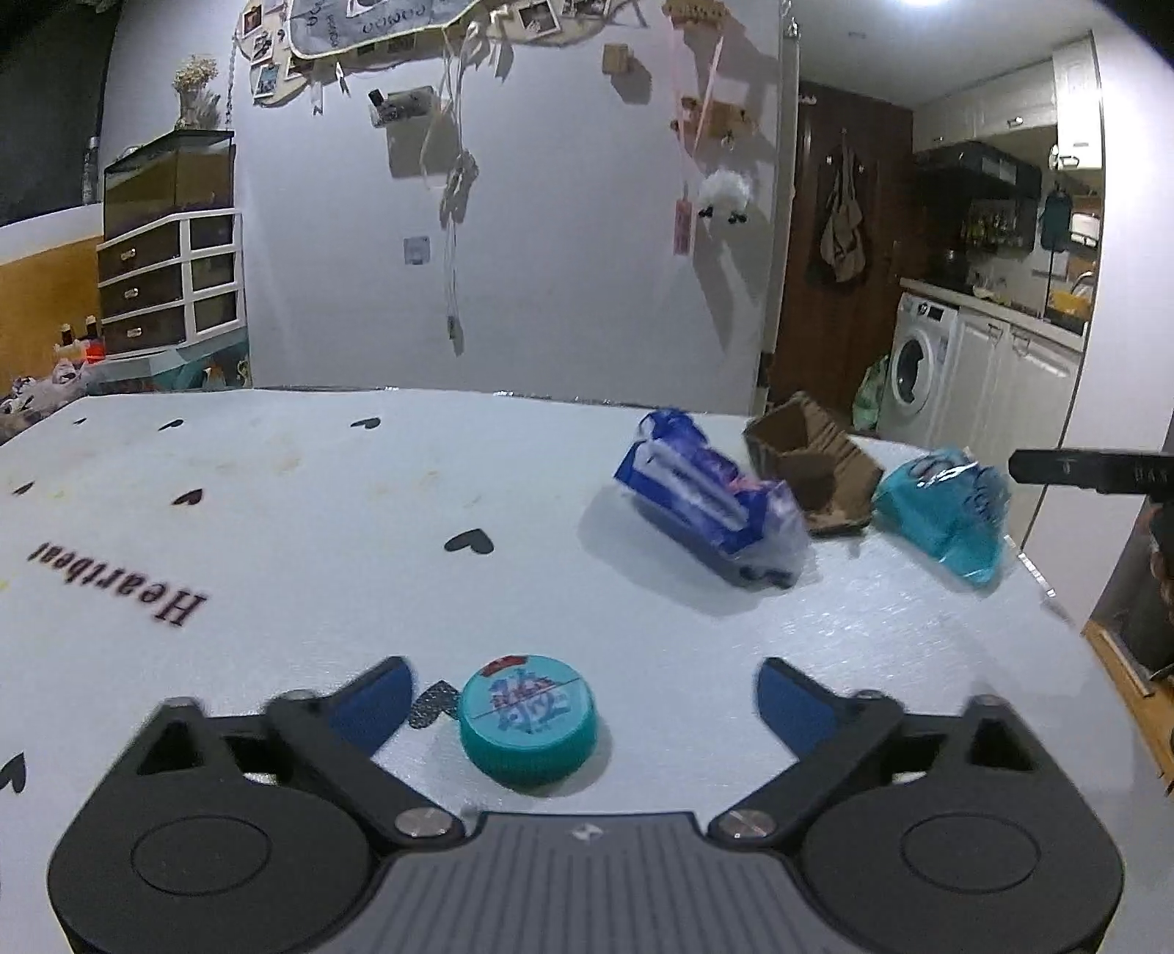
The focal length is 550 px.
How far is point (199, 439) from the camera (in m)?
0.418
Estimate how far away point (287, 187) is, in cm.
85.9
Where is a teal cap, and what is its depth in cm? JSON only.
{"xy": [527, 718], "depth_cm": 17.2}
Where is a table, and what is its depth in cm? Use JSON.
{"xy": [309, 514], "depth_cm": 31.0}
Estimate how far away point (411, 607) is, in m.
0.245
